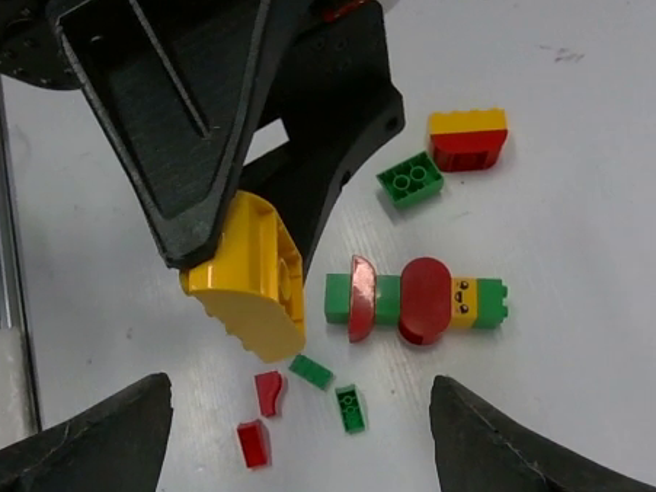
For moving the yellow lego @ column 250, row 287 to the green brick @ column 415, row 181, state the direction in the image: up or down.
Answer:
up
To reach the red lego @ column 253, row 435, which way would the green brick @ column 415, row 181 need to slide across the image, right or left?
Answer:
left
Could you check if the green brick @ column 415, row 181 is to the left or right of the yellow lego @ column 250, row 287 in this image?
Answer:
right
